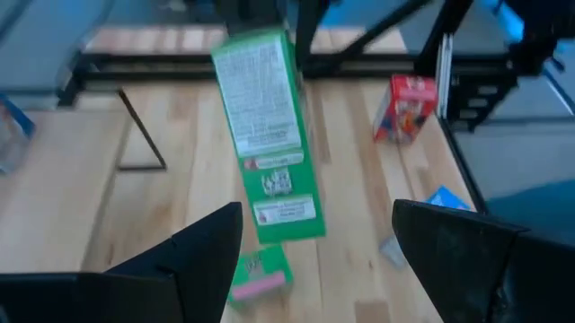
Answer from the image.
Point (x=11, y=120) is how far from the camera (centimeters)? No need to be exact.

32

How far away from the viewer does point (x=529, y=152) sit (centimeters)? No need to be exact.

162

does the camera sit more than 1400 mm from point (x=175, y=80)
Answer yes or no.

no

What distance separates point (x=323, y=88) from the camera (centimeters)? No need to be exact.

63

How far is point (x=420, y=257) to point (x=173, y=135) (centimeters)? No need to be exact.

53

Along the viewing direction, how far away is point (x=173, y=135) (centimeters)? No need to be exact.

54

